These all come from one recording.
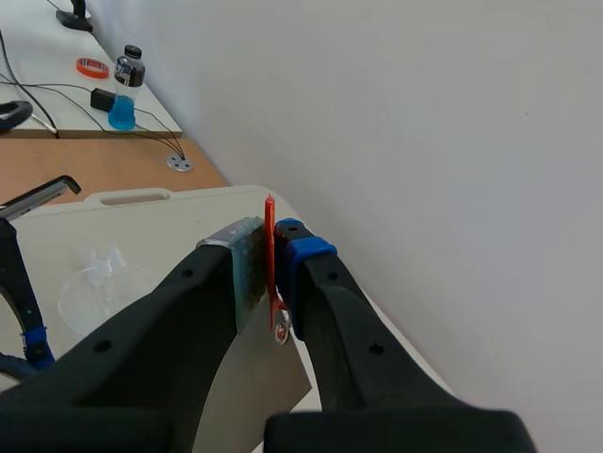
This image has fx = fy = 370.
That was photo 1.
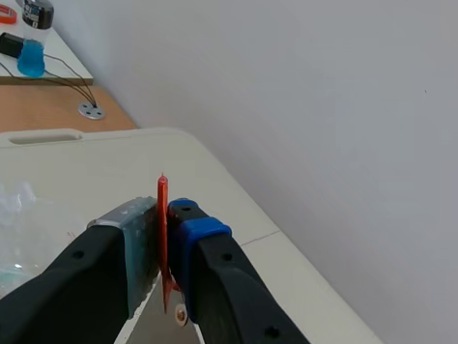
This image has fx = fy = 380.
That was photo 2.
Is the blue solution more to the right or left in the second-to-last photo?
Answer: left
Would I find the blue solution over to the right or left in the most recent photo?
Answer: left
